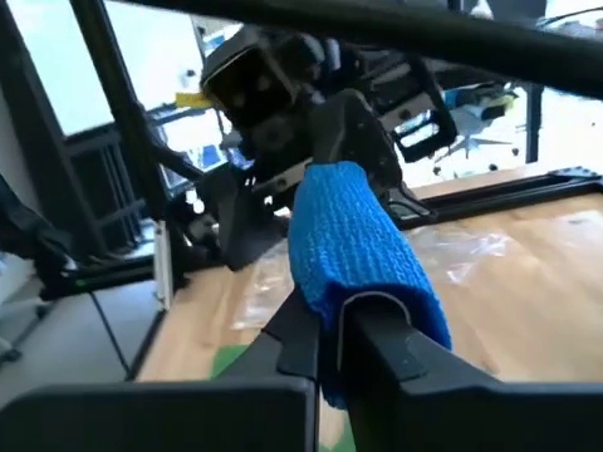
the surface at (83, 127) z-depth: 2507 mm
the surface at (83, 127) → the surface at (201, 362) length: 2493 mm
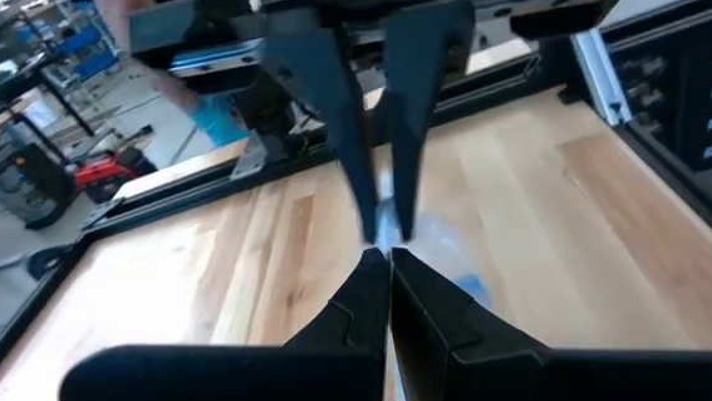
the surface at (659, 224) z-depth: 299 mm
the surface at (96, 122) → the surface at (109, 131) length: 366 mm
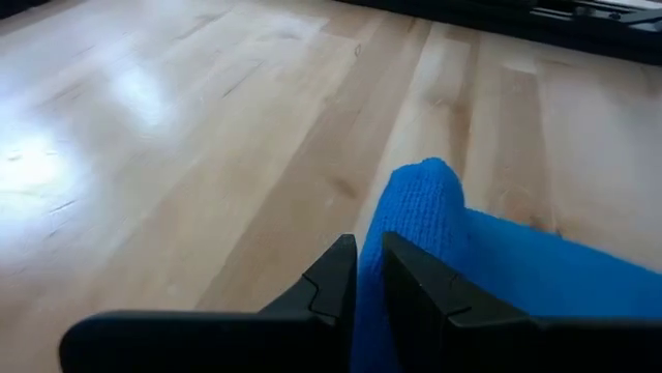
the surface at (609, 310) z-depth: 111 mm
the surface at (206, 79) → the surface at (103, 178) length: 78 mm
